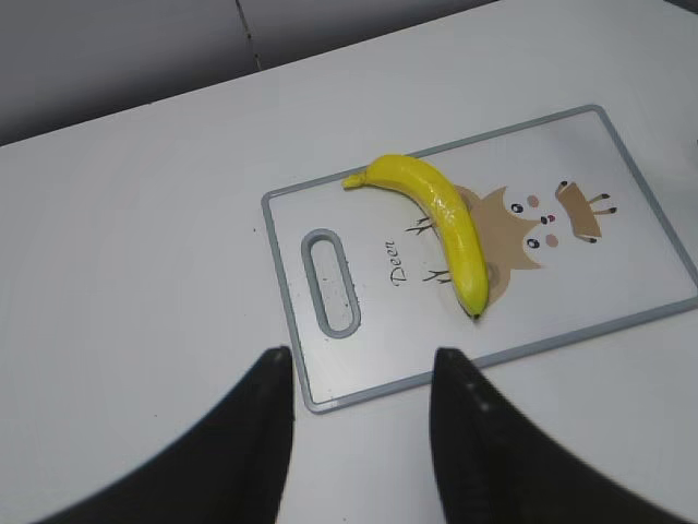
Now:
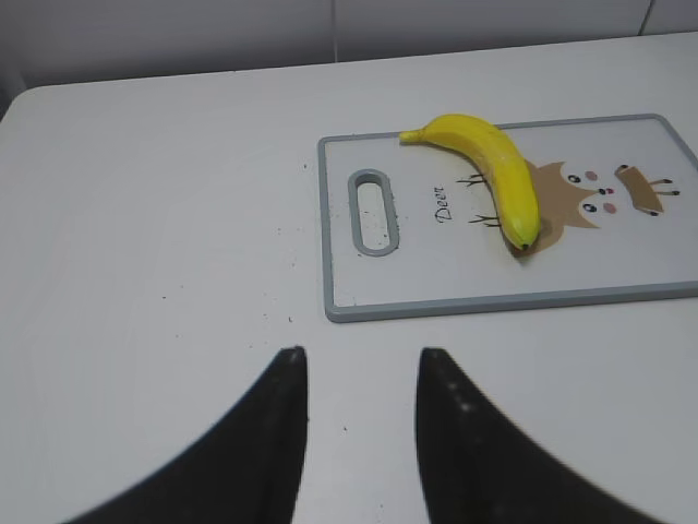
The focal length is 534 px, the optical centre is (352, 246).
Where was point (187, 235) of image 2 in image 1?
[161, 342]
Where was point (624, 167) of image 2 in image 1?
[564, 184]
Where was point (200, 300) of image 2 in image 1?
[192, 416]
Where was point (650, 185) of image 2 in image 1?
[589, 204]
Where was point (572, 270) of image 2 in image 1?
[520, 322]
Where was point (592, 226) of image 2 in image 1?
[536, 266]
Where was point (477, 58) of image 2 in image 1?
[407, 44]
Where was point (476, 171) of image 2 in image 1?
[422, 215]
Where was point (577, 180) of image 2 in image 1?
[520, 210]
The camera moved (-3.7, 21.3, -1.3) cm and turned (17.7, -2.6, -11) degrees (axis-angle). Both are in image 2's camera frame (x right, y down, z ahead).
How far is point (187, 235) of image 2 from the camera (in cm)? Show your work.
In image 1: (161, 342)
Lens distortion: small
Corrected for the turn = (161, 342) rotated by (-17.7, 2.6, 11) degrees = (138, 483)
Shift in y = 483 − 235 = 248 px
Pixels from centre = 483 − 246 = 237 px
Depth = (focal length × move down − pixels from centre × move ahead) ÷ shift = (534 × 21.3 − 237 × (-1.3)) ÷ 248 = (11374.2 − (-308.1)) ÷ 248 = 11682.3 ÷ 248 = 47.1 cm
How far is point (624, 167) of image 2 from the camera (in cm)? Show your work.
In image 1: (564, 184)
Lens distortion: small
Corrected for the turn = (564, 184) rotated by (-17.7, 2.6, 11) degrees = (590, 396)
Shift in y = 396 − 167 = 229 px
Pixels from centre = 396 − 246 = 150 px
Depth = (focal length × move down − pixels from centre × move ahead) ÷ shift = (534 × 21.3 − 150 × (-1.3)) ÷ 229 = (11374.2 − (-195)) ÷ 229 = 11569.2 ÷ 229 = 50.5 cm
